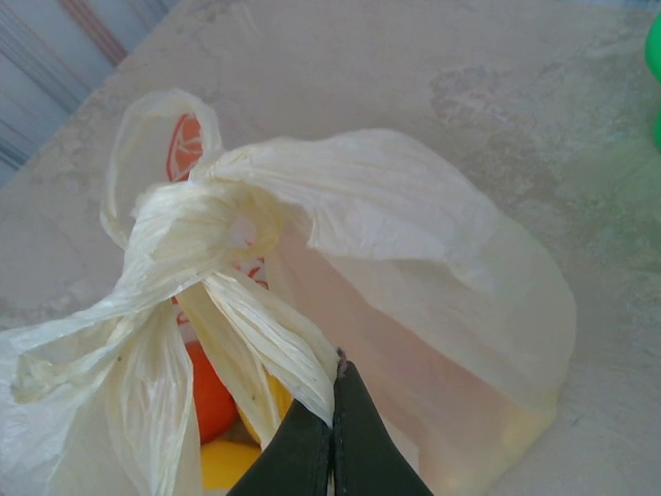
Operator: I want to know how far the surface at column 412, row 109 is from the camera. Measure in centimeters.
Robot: 41.8
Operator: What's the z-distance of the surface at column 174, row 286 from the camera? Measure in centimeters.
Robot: 11.2
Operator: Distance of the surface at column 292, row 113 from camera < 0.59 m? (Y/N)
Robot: Y
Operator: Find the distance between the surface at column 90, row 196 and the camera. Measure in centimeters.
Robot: 48.4
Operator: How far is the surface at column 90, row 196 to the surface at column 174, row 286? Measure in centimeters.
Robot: 45.0
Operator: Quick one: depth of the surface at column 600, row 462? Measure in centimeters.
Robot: 25.4
